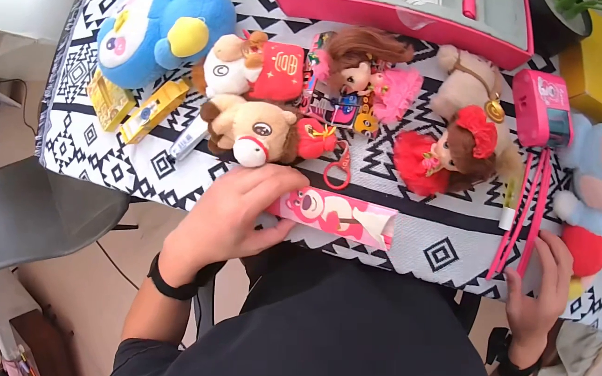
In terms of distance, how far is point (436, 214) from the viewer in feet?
1.075

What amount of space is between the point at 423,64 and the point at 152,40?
34.7 centimetres

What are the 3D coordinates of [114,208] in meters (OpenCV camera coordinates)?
(-0.573, 0.061, 0.754)

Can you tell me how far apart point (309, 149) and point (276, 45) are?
0.134 meters

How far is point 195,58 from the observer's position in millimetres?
319

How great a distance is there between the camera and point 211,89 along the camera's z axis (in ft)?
1.026

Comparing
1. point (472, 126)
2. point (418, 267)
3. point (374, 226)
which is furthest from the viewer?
point (418, 267)

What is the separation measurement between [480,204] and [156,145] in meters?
0.465

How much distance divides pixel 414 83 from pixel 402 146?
0.078 m

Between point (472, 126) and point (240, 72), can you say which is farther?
point (240, 72)

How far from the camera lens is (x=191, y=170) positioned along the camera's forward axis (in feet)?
1.276

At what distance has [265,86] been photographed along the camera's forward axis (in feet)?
1.038

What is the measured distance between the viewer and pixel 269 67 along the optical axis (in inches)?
12.07

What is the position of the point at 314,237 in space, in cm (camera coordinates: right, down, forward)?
(1.7, 6.2, 35.8)

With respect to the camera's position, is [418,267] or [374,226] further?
[418,267]

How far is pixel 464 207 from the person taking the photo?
1.046 ft

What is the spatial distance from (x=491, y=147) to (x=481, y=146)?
12 mm

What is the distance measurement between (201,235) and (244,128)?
0.400ft

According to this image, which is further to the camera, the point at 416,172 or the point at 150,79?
the point at 150,79

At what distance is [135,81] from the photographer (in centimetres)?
33.4

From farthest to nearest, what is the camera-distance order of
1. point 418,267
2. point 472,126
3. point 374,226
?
point 418,267 → point 374,226 → point 472,126

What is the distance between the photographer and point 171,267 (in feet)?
1.008

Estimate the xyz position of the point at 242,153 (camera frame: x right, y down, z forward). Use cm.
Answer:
(-6.2, -3.6, 29.8)
